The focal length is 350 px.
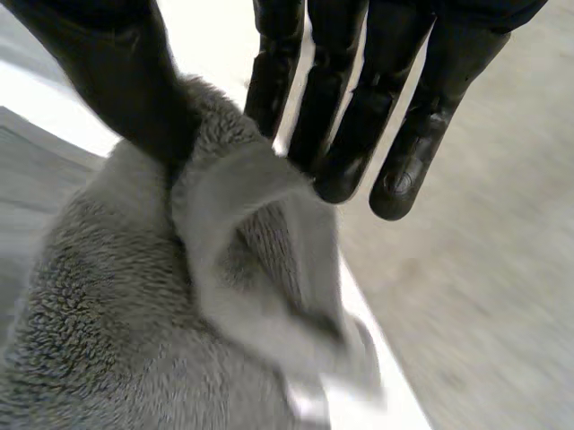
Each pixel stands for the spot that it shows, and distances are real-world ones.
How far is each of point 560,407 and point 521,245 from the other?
8.90 inches

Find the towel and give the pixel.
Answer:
[243,206]

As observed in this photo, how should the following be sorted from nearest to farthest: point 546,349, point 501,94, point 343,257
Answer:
point 546,349
point 501,94
point 343,257

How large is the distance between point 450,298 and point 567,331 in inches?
6.09

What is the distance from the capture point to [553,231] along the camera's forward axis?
0.521m

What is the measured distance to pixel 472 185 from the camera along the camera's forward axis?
23.32 inches

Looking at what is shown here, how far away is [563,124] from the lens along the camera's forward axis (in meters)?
0.533

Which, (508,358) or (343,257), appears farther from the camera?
(343,257)

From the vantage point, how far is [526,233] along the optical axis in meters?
0.540

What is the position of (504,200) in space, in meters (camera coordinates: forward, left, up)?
(0.563, -0.354, 0.019)

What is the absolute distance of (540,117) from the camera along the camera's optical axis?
1.810 feet

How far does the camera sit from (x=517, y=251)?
542mm

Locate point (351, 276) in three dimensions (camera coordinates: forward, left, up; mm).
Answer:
(682, -130, -124)

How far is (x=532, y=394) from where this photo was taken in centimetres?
50.7

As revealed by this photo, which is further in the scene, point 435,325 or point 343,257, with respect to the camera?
point 343,257

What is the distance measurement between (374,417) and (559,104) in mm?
544

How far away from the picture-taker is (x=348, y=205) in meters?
0.716

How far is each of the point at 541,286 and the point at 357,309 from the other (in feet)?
0.917
